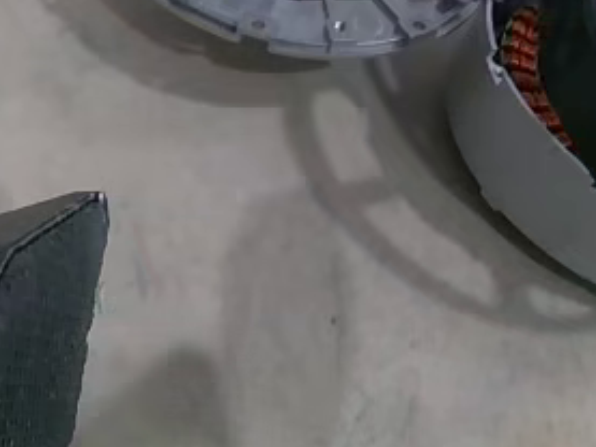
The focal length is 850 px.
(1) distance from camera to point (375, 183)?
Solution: The camera is 14.2 centimeters from point (375, 183).
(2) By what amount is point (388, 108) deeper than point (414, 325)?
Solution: Approximately 2.3 centimeters.
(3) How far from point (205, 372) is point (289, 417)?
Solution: They're about 1.4 centimeters apart.
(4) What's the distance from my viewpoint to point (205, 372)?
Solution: I'd estimate 10.3 centimeters.
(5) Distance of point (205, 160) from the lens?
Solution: Maybe 13.1 centimeters.
